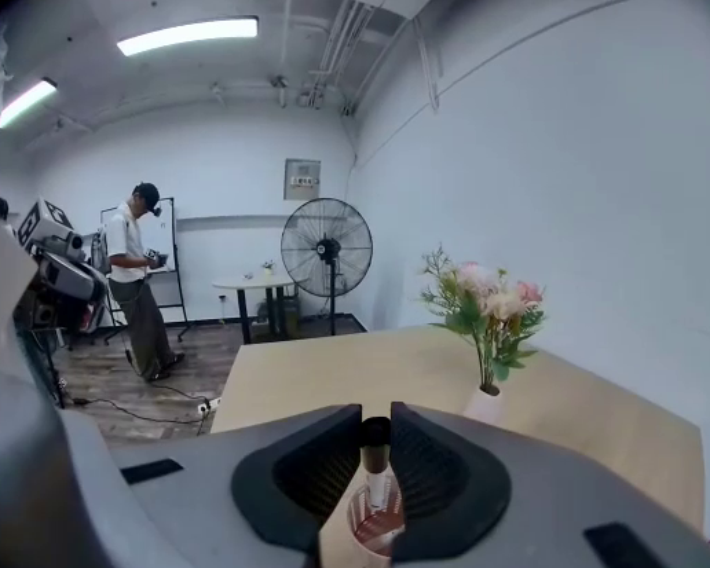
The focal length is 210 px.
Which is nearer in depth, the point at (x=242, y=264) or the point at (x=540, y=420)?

The point at (x=540, y=420).

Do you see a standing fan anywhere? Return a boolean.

True

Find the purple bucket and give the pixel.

No purple bucket visible.

